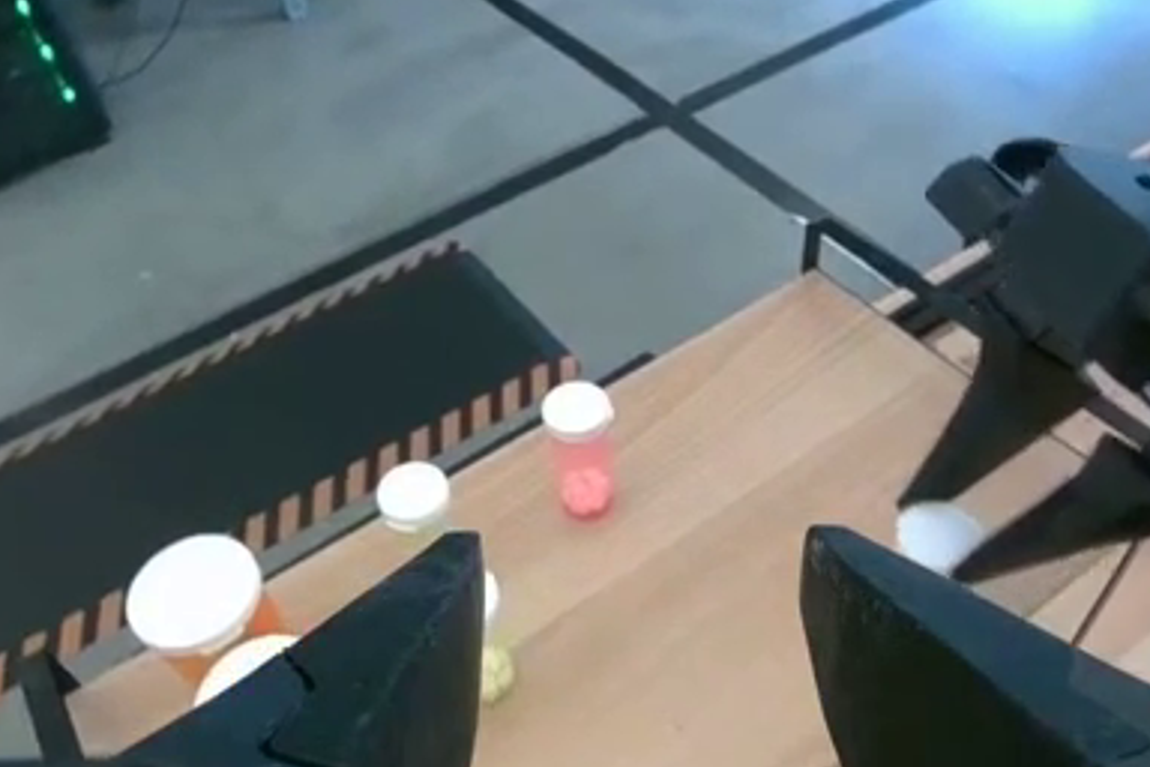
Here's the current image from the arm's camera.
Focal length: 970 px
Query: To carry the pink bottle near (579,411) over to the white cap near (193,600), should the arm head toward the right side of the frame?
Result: No.
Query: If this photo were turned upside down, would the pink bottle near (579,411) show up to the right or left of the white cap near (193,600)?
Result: Left.
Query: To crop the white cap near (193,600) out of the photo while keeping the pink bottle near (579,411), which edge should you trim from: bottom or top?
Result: Bottom.
